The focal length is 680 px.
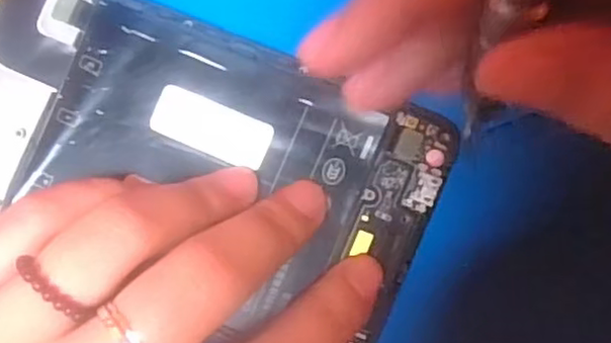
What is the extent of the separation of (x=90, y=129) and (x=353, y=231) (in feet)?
0.236

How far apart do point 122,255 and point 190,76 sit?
61 millimetres

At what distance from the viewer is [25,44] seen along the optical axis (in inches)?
6.74

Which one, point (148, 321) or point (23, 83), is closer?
point (148, 321)

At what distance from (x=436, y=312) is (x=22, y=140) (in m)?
0.117

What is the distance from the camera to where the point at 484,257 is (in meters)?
0.184

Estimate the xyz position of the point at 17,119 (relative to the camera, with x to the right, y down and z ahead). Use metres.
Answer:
(-0.076, -0.014, 0.170)

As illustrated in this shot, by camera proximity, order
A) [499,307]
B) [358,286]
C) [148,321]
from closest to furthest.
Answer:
1. [148,321]
2. [358,286]
3. [499,307]

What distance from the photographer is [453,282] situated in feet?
0.602

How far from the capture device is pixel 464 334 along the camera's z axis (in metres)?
0.182

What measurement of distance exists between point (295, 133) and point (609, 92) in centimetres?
7.7

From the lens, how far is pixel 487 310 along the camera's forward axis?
0.183 m

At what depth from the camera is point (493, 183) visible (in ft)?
0.604

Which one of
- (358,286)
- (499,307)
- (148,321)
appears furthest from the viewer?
(499,307)

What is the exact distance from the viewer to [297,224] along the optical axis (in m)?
0.157

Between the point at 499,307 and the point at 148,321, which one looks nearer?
the point at 148,321

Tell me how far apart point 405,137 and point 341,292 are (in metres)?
0.043

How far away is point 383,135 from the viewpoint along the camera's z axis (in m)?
0.174

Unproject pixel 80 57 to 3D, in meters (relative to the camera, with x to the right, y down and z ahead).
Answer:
(-0.058, -0.030, 0.168)

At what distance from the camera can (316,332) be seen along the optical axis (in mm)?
147

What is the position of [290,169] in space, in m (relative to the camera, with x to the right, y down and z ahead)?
(-0.004, 0.000, 0.173)

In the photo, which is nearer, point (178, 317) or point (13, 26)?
point (178, 317)

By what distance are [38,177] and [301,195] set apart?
0.068 m
